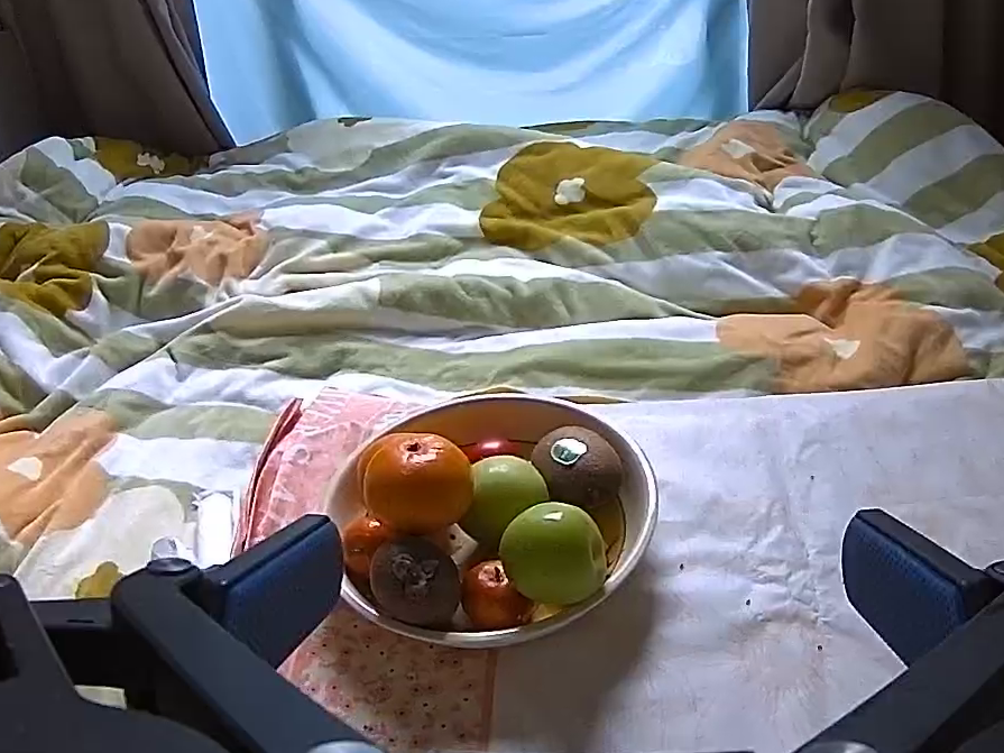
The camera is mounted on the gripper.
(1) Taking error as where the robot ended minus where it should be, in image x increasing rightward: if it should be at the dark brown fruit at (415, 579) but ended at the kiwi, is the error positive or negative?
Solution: positive
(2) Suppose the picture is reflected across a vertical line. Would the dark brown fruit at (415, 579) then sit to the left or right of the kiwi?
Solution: right
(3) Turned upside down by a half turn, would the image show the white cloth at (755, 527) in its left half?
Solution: yes
